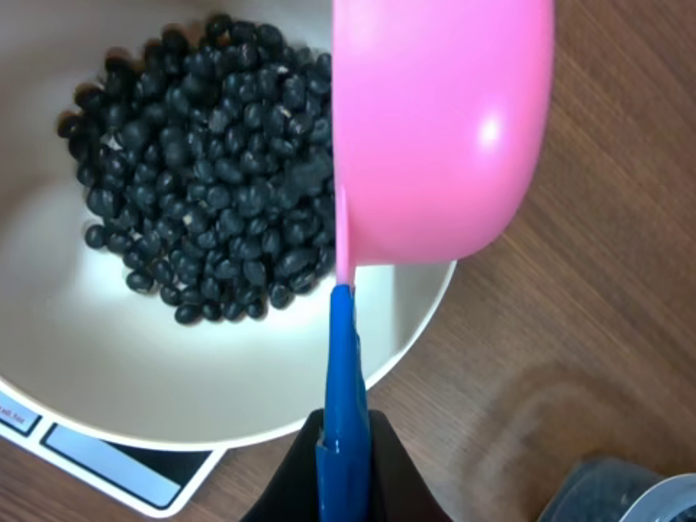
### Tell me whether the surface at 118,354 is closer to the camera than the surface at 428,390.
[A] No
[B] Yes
B

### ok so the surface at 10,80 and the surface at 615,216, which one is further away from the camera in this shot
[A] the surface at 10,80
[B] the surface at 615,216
B

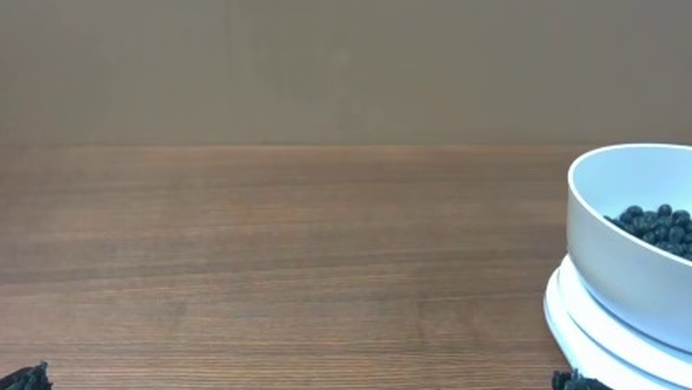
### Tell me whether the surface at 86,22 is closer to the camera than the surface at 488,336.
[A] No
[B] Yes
A

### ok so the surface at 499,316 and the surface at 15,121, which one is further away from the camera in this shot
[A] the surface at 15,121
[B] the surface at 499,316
A

